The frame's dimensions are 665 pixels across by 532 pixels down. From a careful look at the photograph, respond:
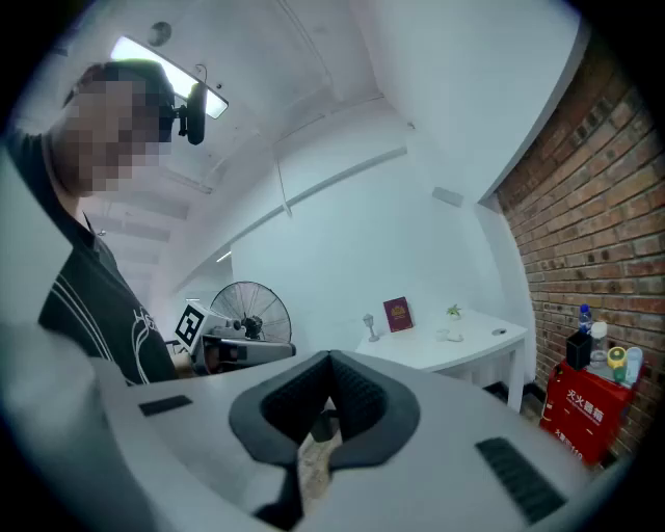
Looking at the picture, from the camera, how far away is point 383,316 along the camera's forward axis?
3.572ft

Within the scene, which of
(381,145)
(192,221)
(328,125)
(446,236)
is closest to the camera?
(446,236)

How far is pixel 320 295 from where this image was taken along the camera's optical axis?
1.291 meters

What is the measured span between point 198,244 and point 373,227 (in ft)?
8.673

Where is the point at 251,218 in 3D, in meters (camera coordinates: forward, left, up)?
(1.623, 0.912, 0.565)

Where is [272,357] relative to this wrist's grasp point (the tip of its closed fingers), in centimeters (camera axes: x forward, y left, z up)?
(8.5, 7.5, -7.0)

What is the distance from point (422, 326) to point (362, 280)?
53.7 cm

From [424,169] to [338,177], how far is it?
28.54 inches

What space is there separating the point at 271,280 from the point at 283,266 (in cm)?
19.2

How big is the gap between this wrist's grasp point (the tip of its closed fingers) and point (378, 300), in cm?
108.1

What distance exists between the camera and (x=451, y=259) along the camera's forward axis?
0.947 m

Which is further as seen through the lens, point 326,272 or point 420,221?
point 326,272

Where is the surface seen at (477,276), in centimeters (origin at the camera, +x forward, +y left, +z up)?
(86.2, -100.5, -5.8)

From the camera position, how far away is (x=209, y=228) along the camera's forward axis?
6.545 ft

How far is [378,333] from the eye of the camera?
3.570ft

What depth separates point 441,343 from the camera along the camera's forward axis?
0.601 metres

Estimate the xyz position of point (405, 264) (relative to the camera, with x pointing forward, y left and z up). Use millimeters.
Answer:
(1068, -526, 29)

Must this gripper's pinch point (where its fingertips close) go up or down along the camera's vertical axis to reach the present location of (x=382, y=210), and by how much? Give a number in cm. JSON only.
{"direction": "up", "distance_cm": 51.1}

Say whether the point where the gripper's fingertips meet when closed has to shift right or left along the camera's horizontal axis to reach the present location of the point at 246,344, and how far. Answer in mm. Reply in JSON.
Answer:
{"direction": "left", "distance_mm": 112}

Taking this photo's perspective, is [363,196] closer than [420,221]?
No

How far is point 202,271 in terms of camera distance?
7.175ft

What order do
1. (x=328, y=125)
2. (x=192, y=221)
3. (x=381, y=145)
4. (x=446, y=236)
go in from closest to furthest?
(x=446, y=236), (x=381, y=145), (x=328, y=125), (x=192, y=221)

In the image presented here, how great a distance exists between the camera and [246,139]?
5.152 ft

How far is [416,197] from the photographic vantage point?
3.519 ft

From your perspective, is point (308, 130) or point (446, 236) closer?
point (446, 236)

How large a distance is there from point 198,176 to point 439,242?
3102 millimetres

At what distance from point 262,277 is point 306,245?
23.61 inches
